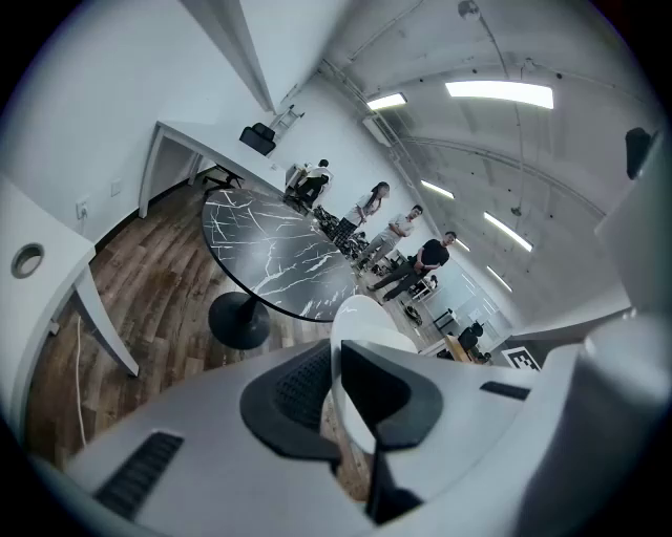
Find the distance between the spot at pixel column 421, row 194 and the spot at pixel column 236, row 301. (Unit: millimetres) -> approx 6096mm
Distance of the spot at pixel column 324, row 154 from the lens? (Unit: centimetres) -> 368.5cm or so.
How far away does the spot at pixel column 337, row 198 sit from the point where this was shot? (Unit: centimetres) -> Depth: 452.7cm.
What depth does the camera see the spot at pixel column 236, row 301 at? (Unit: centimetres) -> I'd say 102.7cm.
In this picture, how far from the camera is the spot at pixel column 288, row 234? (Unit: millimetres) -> I'd estimate 705mm.
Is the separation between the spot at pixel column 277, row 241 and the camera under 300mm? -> No.
